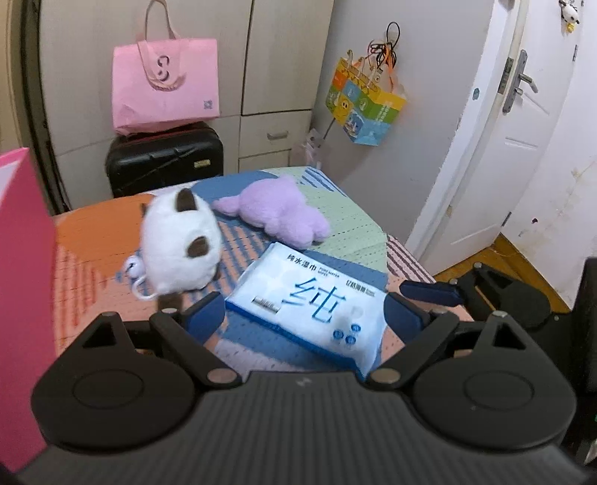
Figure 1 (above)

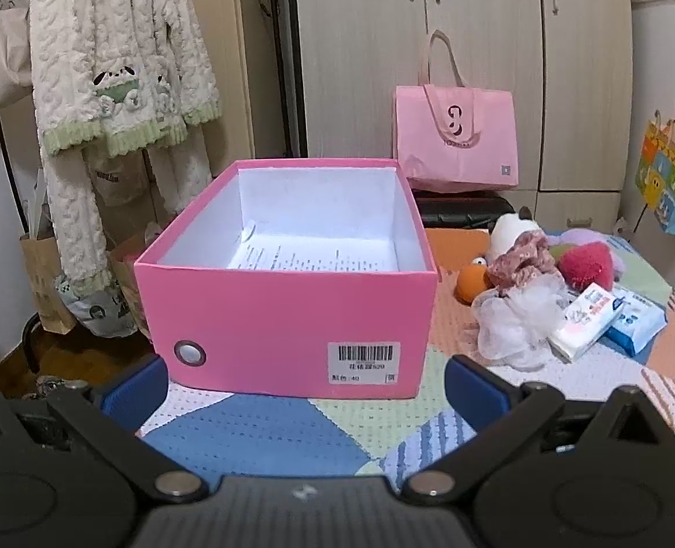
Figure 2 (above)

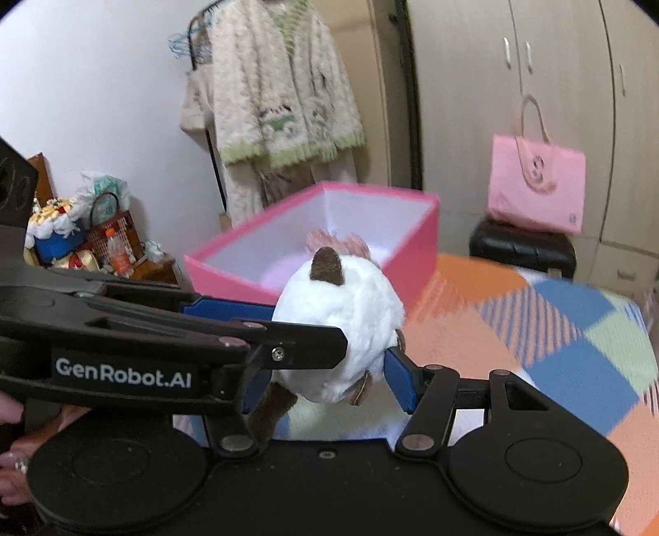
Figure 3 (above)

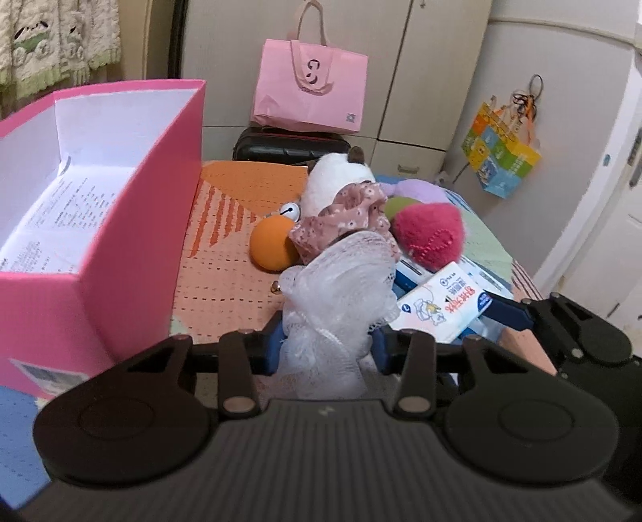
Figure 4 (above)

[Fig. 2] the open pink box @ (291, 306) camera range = 27.8 cm
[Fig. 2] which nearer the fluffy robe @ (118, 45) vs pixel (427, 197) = the fluffy robe @ (118, 45)
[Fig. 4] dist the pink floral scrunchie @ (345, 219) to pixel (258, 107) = 72.3 cm
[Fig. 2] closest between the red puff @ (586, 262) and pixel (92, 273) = the red puff @ (586, 262)
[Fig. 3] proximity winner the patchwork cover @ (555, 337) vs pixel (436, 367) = pixel (436, 367)
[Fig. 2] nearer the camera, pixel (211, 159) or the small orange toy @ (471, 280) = the small orange toy @ (471, 280)
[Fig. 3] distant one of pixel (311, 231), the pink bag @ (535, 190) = the pink bag @ (535, 190)
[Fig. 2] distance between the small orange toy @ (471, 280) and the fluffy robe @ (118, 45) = 86.0 cm
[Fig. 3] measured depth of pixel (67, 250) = 76.8 cm
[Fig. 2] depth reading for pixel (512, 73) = 105.2 cm
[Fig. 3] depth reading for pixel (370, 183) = 126.1 cm
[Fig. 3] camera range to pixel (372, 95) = 103.4 cm
